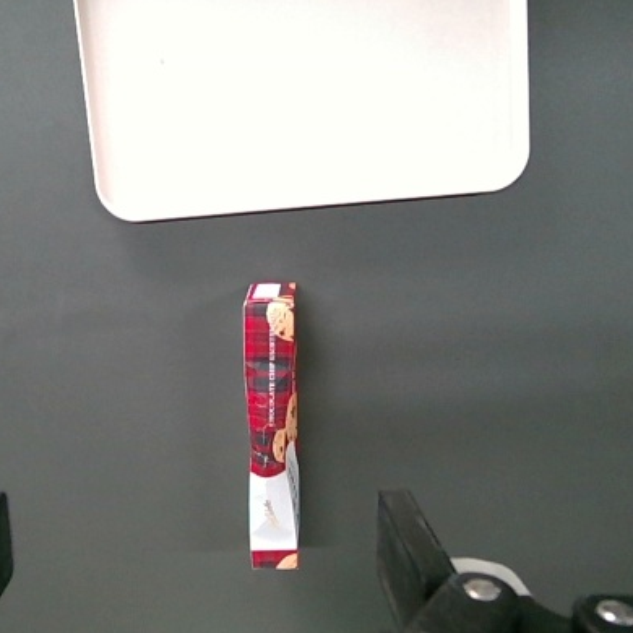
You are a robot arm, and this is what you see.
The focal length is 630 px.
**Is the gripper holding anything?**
No, the gripper isn't holding anything.

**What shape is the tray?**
Rectangular with rounded corners

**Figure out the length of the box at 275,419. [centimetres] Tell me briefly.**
Somewhere around 23.5 centimetres.

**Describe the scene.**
A slim cookie package lies on a plain dark grey surface, with part of a white tray above it. Black gripper parts show at the bottom and left edges of the view.

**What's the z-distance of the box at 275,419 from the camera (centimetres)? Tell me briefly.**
Maybe 48.8 centimetres.

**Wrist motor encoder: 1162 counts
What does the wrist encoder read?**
The wrist motor encoder reads 1162 counts.

